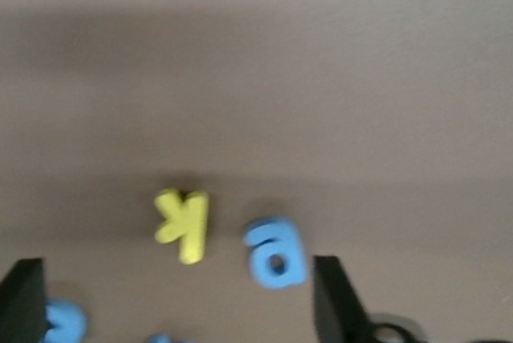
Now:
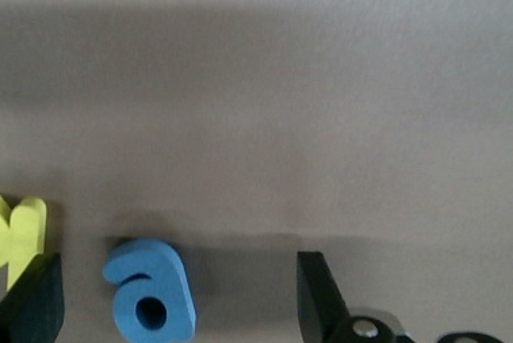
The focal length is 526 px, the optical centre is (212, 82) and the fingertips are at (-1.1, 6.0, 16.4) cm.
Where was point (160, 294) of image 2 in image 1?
[283, 251]
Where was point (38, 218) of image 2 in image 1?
[203, 204]
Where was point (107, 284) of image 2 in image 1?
[245, 246]
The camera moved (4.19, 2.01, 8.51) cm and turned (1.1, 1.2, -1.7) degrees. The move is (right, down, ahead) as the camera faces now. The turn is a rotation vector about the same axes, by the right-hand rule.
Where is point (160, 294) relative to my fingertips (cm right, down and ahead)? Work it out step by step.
Match in image 1: (283, 251)
Lens distortion: small
With the camera's turn undone = (283, 251) rotated by (-1.1, -1.2, 1.7) degrees = (267, 264)
Shift in x = 267 - 160 = 107 px
Pixels from centre = 267 - 212 = 55 px
Depth = (focal length · move right - pixels from centre · move ahead) / shift = (526 · 4.19 - 55 · 8.51) / 107 = (2203.94 - 468.05) / 107 = 1735.89 / 107 = 16.2 cm
Right of the camera = (x - centre x) · depth / focal length = (160 - 212) · 16.2 / 526 = -1.6 cm
Down from the camera = (y - centre y) · depth / focal length = (294 - 82) · 16.2 / 526 = 6.5 cm
From the fingertips = (right, down, depth) - fingertips = (-1.6, 6.5, 16.2) - (-1.1, 6.0, 16.4) = (-0.5, 0.5, -0.2) cm
Between the fingers? yes
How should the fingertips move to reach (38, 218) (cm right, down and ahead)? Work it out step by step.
Match in image 1: (203, 204)
Lens distortion: small
With the camera's turn undone = (203, 204) rotated by (-1.1, -1.2, 1.7) degrees = (188, 214)
Shift in x = 188 - 38 = 150 px
Pixels from centre = 188 - 212 = -24 px
Depth = (focal length · move right - pixels from centre · move ahead) / shift = (526 · 4.19 - (-24) · 8.51) / 150 = (2203.94 - (-204.24)) / 150 = 2408.18 / 150 = 16.1 cm
Right of the camera = (x - centre x) · depth / focal length = (38 - 212) · 16.1 / 526 = -5.3 cm
Down from the camera = (y - centre y) · depth / focal length = (218 - 82) · 16.1 / 526 = 4.2 cm
From the fingertips = (right, down, depth) - fingertips = (-5.3, 4.2, 16.1) - (-1.1, 6.0, 16.4) = (-4.2, -1.8, -0.3) cm
Between the fingers? no
